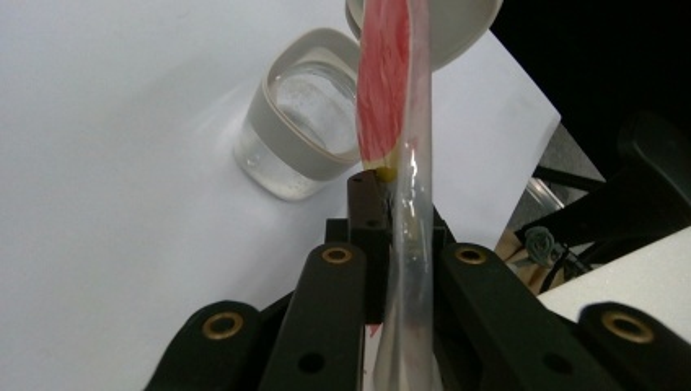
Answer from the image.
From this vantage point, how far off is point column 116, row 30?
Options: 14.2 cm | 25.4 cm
25.4 cm
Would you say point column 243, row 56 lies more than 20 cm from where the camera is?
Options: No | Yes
Yes
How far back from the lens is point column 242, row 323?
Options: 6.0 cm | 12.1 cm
6.0 cm
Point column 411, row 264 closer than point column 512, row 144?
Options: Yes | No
Yes
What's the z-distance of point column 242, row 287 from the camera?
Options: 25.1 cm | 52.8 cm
25.1 cm
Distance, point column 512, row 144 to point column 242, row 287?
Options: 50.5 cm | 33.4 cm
33.4 cm
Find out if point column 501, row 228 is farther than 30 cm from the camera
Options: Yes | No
Yes
